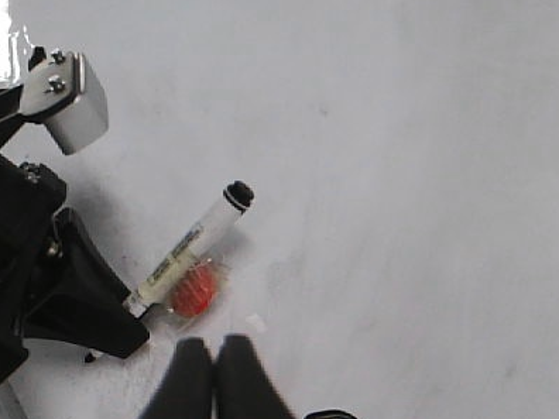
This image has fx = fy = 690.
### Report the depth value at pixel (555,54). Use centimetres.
34.3 cm

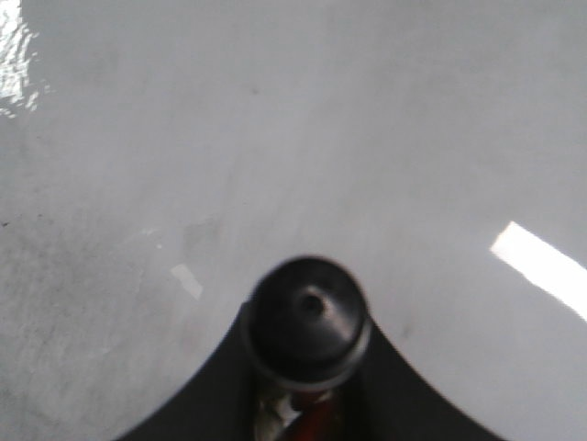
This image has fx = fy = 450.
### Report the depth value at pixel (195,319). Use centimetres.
22.2 cm

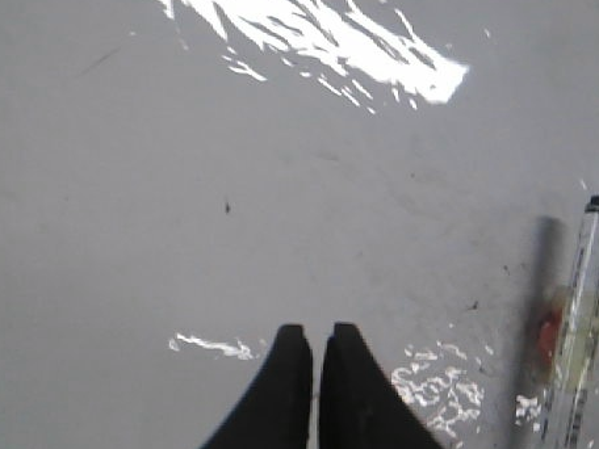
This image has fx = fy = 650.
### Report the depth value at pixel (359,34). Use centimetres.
25.3 cm

